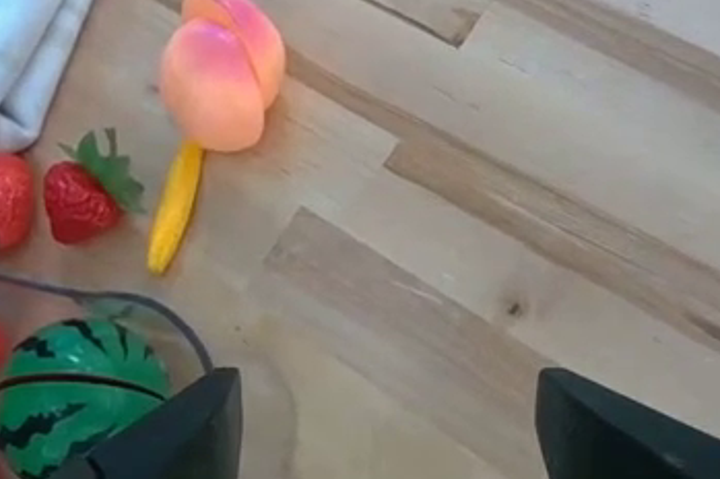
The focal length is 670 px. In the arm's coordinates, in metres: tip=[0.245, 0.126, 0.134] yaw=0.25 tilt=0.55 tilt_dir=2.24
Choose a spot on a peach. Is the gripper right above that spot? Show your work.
Peach: at (225, 67)
Where the gripper would land: (468, 385)
Error right in the picture ~ -0.083 m
Error up in the picture ~ 0.115 m
Picture right, in the arm's axes = (cos(yaw), sin(yaw)) = (cos(0.25), sin(0.25)) = (0.969, 0.247)
Picture up, in the arm's axes = (-sin(yaw), cos(yaw)) = (-0.247, 0.969)
Move = error right * picture right + error up * picture up = -0.083 * (0.969, 0.247) + 0.115 * (-0.247, 0.969) = (-0.109, 0.091) m
New position = tip + move = (0.245, 0.126) + (-0.109, 0.091) = (0.136, 0.217) m
Distance to move = sqrt((-0.109)**2 + 0.091**2) = 0.142 m
Lined up (within 0.02 m)? 0.142 >= 0.02, so no
